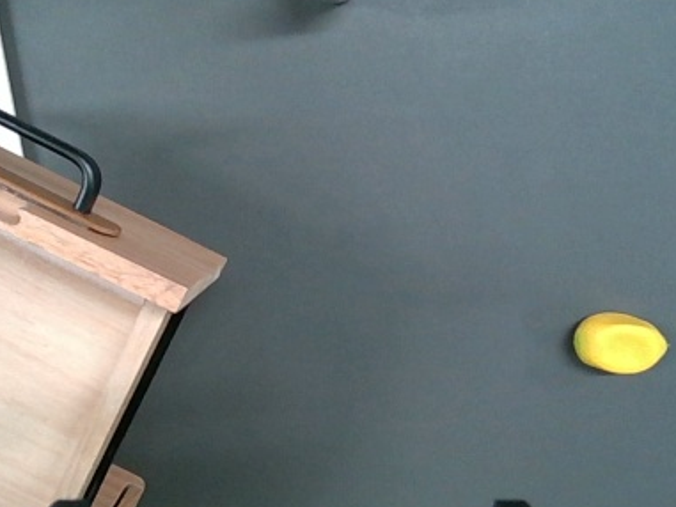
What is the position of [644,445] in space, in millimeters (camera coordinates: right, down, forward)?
(313, 197, 692)

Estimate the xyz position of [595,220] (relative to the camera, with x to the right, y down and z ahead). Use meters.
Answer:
(0.244, -0.031, 0.653)

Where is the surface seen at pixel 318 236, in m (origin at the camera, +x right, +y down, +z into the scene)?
(-0.019, -0.016, 0.649)

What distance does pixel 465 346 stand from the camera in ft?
2.20

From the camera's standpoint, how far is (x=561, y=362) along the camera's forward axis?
2.214 feet

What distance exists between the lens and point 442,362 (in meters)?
0.67

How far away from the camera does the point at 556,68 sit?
24.80 inches

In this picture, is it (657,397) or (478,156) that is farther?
(657,397)

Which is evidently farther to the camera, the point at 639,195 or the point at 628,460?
the point at 628,460

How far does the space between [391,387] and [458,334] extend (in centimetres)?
8.5

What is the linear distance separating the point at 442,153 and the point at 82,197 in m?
0.36

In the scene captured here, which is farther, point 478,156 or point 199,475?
point 199,475

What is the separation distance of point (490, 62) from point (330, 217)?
202mm

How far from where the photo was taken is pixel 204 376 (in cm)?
66.8

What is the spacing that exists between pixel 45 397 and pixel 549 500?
1.673 ft

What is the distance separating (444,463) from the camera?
0.69 meters

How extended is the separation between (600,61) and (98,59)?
1.493 ft

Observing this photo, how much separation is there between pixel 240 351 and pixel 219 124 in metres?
0.22

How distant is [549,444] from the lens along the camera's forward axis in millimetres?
689

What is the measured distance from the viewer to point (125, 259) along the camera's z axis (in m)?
0.34

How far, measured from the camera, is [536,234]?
65.4 centimetres
